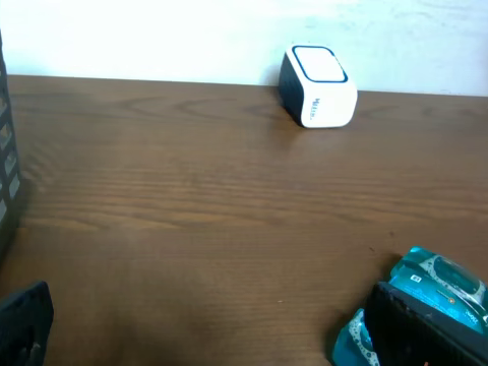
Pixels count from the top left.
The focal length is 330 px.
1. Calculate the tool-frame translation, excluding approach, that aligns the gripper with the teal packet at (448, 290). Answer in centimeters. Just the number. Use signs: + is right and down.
[+14.8, +7.4]
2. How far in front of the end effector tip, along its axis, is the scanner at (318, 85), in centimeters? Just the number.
39.7
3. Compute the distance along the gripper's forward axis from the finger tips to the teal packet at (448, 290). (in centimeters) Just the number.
8.0
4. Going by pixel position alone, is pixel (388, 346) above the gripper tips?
no
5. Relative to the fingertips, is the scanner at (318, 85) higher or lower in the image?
higher
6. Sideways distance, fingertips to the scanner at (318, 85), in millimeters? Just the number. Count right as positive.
+155
